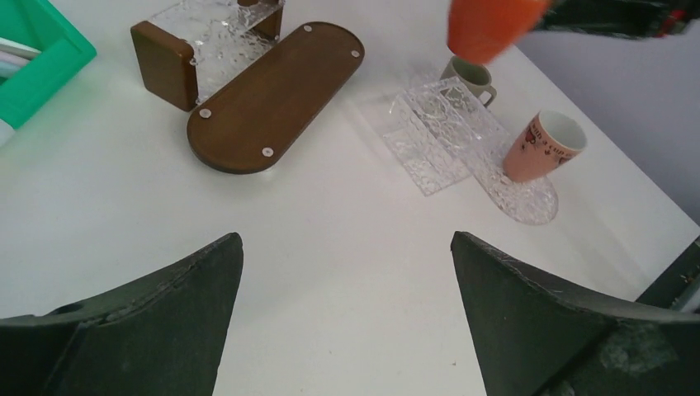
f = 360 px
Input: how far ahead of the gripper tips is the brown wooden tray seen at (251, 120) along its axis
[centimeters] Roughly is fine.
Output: 23 cm
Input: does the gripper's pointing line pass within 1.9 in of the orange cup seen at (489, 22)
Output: no
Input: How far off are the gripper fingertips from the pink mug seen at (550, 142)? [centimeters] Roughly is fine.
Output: 36 cm
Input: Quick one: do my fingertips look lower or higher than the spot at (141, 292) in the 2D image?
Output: higher
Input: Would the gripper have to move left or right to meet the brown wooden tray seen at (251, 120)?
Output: left
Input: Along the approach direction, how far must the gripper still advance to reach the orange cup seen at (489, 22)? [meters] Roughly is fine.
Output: 0.16 m
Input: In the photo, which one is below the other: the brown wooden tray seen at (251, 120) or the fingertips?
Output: the fingertips
